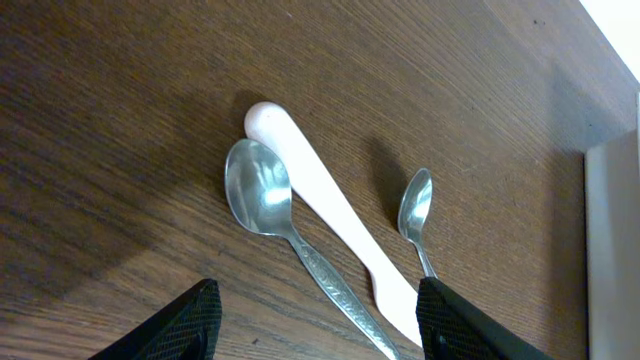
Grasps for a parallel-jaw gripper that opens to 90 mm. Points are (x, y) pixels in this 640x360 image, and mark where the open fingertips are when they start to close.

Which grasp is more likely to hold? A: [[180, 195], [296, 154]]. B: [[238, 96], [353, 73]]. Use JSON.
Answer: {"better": "A", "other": "misses"}

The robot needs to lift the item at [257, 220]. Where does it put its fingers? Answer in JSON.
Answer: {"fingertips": [[195, 222], [299, 169]]}

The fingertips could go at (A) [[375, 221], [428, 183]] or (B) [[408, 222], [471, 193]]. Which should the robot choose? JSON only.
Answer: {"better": "A", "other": "finger_hits_object"}

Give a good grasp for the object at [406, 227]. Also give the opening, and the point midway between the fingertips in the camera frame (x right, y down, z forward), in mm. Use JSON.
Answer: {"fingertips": [[362, 211], [439, 187]], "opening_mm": 60, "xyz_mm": [44, 9, 171]}

